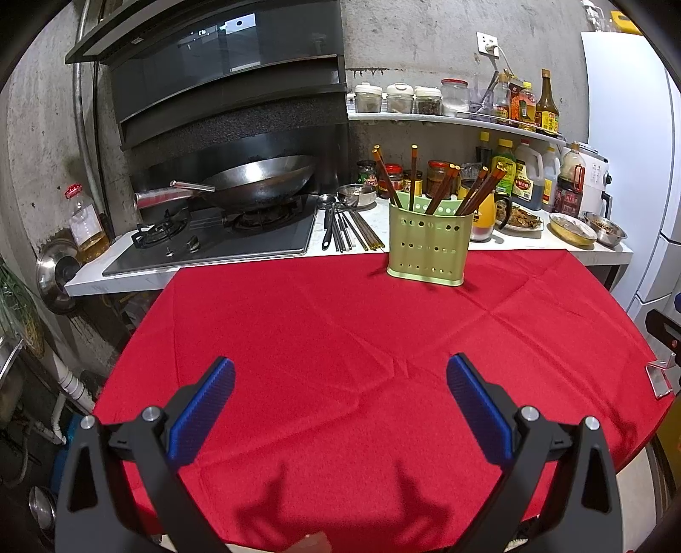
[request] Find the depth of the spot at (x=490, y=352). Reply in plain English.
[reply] The z-distance from the camera to the spot at (x=490, y=352) is 308 millimeters.
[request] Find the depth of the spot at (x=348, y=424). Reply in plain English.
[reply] The z-distance from the camera to the spot at (x=348, y=424) is 253 millimeters.
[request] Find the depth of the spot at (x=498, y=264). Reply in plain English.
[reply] The z-distance from the camera to the spot at (x=498, y=264) is 471 millimeters.
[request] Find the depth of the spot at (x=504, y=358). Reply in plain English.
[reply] The z-distance from the camera to the spot at (x=504, y=358) is 295 millimeters.
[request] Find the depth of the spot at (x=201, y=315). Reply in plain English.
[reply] The z-distance from the camera to the spot at (x=201, y=315) is 410 millimeters.
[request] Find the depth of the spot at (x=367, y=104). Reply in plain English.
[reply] The z-distance from the camera to the spot at (x=367, y=104) is 623 millimeters.
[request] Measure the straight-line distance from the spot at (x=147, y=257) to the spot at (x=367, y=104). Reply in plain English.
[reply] The distance from the spot at (x=147, y=257) to the spot at (x=367, y=104) is 796 millimeters.
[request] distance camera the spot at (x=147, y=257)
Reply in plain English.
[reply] Along the camera's viewing axis, the spot at (x=147, y=257) is 634 millimeters out.
